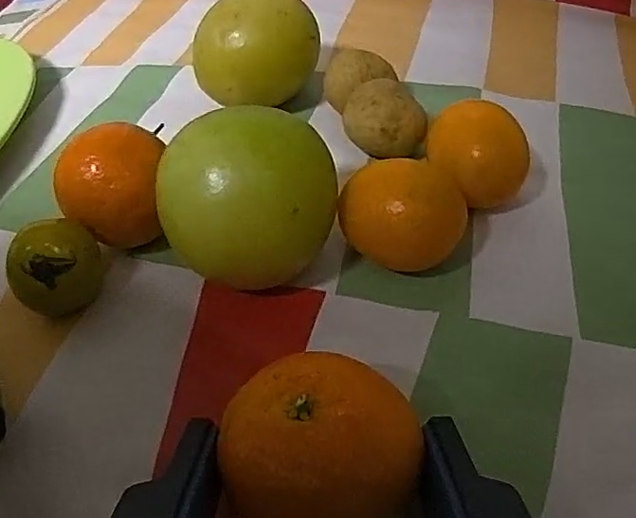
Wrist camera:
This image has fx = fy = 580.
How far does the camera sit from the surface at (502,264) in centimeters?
16.6

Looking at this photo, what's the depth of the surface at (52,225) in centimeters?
15.8

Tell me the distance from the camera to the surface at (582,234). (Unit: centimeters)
17.1

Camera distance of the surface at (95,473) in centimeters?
13.1

